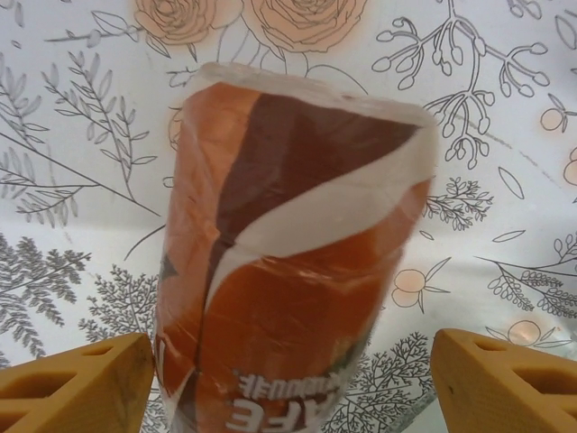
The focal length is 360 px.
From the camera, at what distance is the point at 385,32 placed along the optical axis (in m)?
0.11

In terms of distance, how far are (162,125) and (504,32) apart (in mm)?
114

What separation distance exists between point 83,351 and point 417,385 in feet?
0.39

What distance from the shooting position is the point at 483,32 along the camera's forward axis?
11.0 centimetres

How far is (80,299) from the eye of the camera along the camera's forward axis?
0.450 feet

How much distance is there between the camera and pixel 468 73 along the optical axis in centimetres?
11.3

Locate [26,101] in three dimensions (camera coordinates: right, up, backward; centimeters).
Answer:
(-9.0, 4.0, -12.2)

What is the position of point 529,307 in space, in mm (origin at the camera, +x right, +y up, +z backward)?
(89, -33, -128)

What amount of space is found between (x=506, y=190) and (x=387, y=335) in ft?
0.22

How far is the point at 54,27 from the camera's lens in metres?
0.12

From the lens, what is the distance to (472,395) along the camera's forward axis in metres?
0.07

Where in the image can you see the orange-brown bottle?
[288,280]

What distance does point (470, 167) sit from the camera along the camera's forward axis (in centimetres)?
11.9

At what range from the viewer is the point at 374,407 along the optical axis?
14.0cm

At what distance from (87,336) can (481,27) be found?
0.587ft
